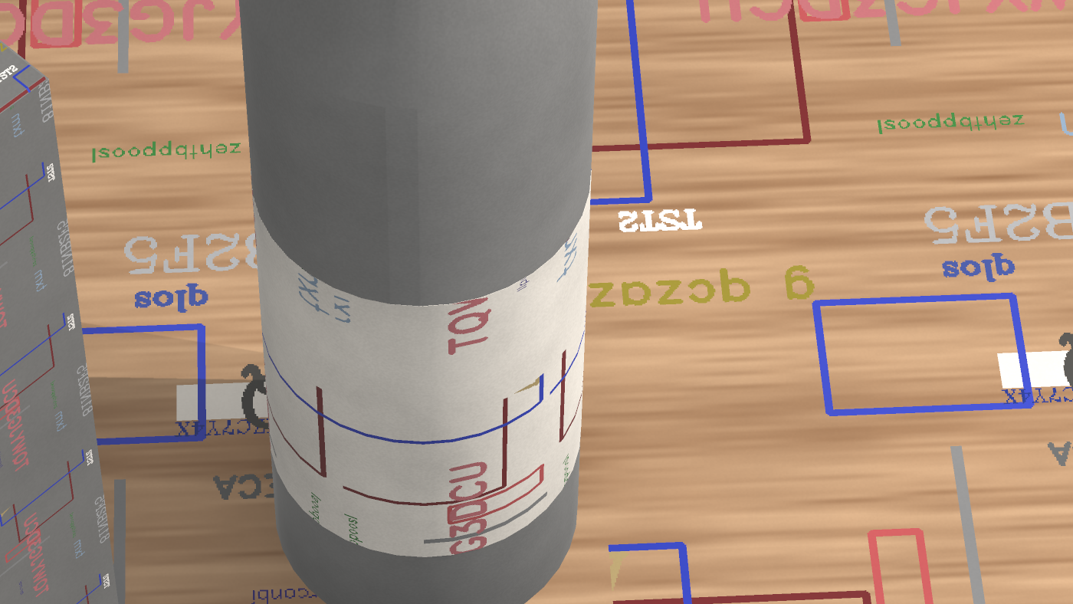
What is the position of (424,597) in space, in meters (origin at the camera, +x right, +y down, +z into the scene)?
(-0.031, 0.083, 1.090)

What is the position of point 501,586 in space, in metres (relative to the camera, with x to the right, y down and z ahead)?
(-0.010, 0.080, 1.097)

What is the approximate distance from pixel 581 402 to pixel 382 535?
0.066 meters

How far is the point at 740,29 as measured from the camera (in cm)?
124.4

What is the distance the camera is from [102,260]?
3.886 feet

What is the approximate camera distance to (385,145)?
3.057ft

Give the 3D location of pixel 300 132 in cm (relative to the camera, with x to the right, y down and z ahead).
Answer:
(-5.7, -4.1, 94.3)

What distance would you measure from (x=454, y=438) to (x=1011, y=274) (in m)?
0.232

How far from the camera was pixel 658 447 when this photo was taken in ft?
3.759

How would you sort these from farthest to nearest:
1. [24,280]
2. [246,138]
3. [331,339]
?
[246,138]
[331,339]
[24,280]

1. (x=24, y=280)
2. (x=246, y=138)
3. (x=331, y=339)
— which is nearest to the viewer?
(x=24, y=280)

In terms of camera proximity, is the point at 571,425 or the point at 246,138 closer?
the point at 571,425

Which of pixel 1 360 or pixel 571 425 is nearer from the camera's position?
pixel 1 360

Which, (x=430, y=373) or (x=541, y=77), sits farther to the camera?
(x=430, y=373)

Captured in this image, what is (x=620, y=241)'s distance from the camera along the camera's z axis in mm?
1192

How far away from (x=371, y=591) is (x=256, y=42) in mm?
213

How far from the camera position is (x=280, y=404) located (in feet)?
3.459

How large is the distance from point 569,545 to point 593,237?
114 millimetres

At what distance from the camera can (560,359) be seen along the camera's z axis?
1034 mm

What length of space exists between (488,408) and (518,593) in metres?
0.098

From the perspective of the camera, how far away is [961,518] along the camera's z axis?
1132 millimetres

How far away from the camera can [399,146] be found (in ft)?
3.056

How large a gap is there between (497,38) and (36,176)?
0.118 metres
